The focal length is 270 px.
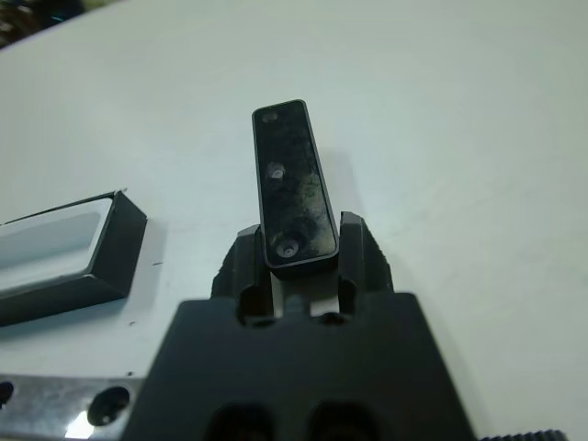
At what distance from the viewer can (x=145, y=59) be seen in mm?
270

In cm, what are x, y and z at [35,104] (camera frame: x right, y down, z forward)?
(-27.2, -13.3, 26.6)

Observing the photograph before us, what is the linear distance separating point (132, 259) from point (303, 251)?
0.09 m

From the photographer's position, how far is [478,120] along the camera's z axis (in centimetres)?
14.6

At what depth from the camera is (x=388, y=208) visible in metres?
0.13

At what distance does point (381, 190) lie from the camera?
0.435 ft

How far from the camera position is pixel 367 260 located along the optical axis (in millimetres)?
83

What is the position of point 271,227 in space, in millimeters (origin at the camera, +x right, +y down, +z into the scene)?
(-12, -3, 105)

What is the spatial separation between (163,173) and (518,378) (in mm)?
194

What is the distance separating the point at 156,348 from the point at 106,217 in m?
0.06

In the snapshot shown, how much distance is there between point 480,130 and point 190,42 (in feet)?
0.92

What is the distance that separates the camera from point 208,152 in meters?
0.17

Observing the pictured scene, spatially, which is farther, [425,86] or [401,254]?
[425,86]

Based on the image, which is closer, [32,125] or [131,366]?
[131,366]

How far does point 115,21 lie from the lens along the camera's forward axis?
1.202 feet

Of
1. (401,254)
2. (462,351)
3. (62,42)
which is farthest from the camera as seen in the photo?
(62,42)

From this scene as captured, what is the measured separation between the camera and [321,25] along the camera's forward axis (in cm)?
23.9

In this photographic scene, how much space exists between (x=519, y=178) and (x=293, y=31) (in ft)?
0.73

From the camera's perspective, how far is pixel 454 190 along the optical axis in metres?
0.12

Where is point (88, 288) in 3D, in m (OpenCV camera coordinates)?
(-0.091, 0.022, 0.115)

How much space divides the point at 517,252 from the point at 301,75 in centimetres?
17.8

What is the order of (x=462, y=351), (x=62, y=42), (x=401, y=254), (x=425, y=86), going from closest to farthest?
(x=462, y=351)
(x=401, y=254)
(x=425, y=86)
(x=62, y=42)

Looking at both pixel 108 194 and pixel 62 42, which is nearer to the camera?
pixel 108 194
